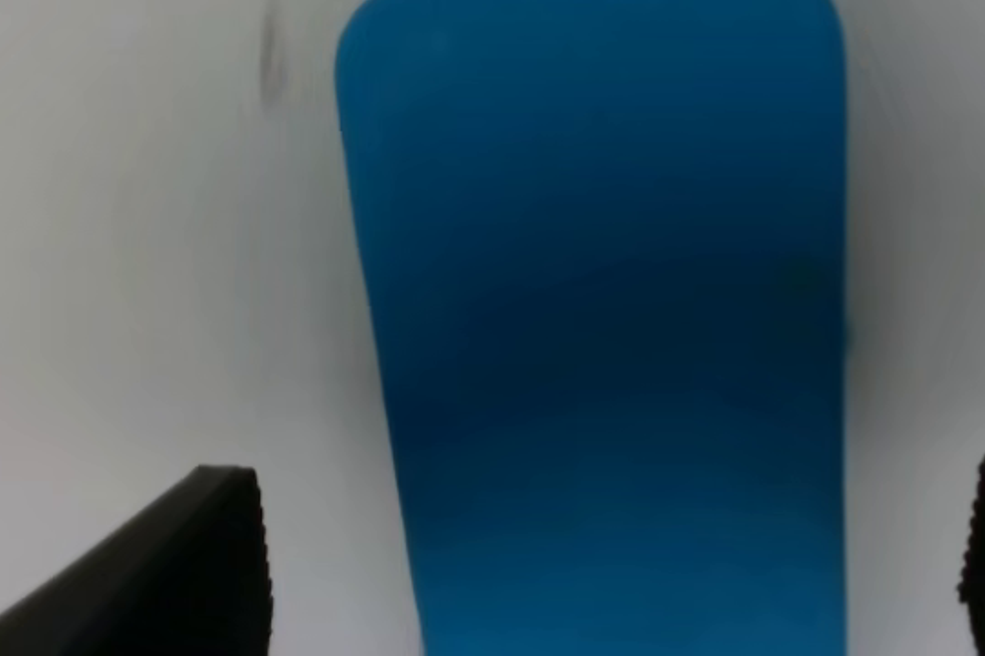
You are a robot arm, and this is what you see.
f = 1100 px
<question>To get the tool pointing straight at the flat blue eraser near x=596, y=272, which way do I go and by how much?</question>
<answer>Left 0 cm, then up 2 cm.</answer>
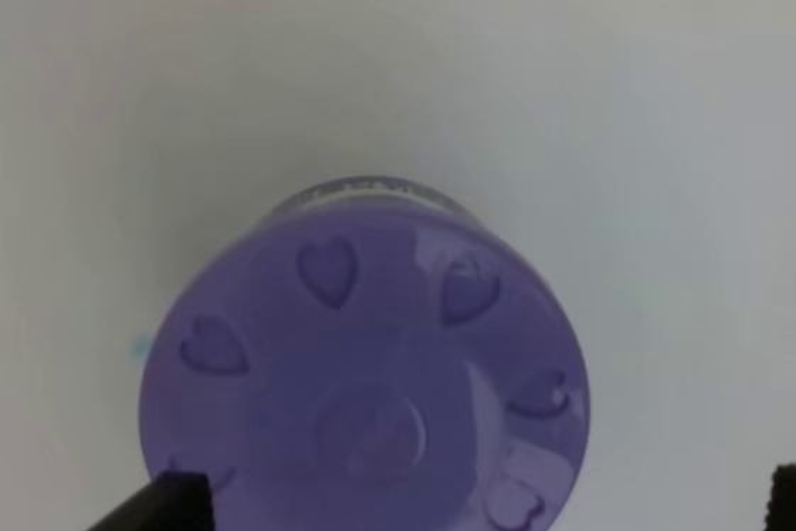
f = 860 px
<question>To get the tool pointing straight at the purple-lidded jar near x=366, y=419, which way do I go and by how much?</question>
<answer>Left 2 cm, then up 1 cm.</answer>
